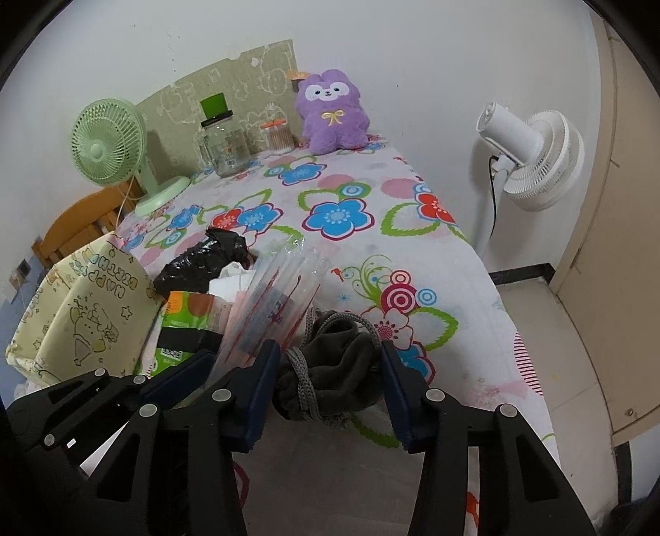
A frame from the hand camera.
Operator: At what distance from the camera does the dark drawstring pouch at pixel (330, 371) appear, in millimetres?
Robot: Approx. 111 millimetres.
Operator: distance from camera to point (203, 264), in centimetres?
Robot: Approx. 22 centimetres.
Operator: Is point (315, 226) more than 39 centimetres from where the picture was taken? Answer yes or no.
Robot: No.
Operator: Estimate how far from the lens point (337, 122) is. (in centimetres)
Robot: Approx. 43 centimetres.
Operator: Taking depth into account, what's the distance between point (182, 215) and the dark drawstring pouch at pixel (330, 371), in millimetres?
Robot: Approx. 432 millimetres.
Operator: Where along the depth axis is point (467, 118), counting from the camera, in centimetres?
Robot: Approx. 51 centimetres.
